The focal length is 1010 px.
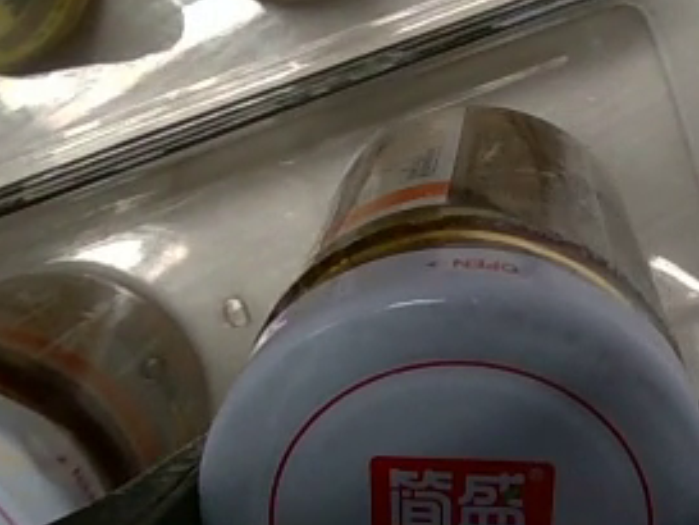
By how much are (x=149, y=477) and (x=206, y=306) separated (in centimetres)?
11.4

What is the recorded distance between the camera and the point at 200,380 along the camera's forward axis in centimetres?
23.3

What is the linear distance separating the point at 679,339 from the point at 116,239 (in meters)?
0.133

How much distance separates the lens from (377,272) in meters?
0.113

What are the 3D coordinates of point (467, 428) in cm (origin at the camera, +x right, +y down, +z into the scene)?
(1.3, 1.8, 10.9)

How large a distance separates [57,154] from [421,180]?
0.115 m

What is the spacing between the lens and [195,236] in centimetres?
23.6

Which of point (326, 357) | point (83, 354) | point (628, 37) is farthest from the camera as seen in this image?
point (628, 37)

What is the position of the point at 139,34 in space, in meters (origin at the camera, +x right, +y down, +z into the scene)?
(-0.044, -0.048, 0.229)

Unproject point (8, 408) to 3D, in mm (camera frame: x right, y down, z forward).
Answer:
(-48, 21, 152)

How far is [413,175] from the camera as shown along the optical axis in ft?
0.497

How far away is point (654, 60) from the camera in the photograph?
0.226m

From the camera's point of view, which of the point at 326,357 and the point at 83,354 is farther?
the point at 83,354

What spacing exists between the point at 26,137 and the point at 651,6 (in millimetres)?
141

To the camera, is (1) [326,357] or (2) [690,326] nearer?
(1) [326,357]

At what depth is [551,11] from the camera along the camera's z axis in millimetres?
225

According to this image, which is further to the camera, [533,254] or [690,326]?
[690,326]

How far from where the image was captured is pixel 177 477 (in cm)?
12.4

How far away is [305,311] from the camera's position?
11.3cm

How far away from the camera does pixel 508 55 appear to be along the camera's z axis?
22.7 cm

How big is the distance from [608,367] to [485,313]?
1.5cm

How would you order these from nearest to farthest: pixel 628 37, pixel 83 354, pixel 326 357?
pixel 326 357 → pixel 83 354 → pixel 628 37

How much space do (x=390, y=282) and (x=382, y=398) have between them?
13 mm
